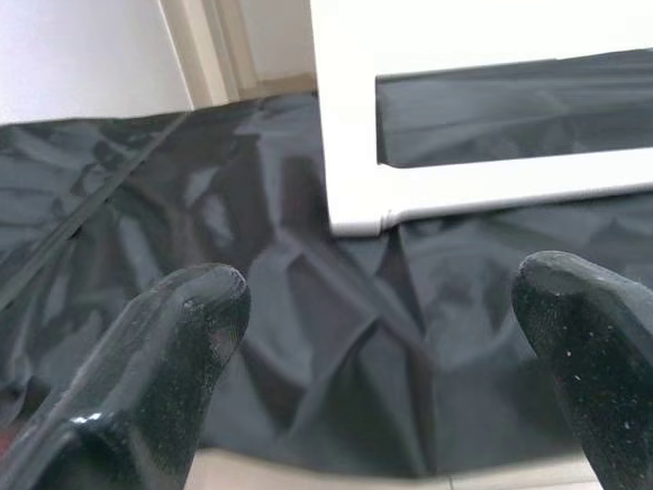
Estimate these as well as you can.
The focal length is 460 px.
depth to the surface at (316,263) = 0.269 m
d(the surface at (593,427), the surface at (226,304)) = 0.067 m
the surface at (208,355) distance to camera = 0.081 m
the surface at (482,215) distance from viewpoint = 0.298 m
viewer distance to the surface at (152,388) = 0.063 m
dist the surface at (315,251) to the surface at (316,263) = 0.012 m
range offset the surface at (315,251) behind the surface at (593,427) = 0.205 m
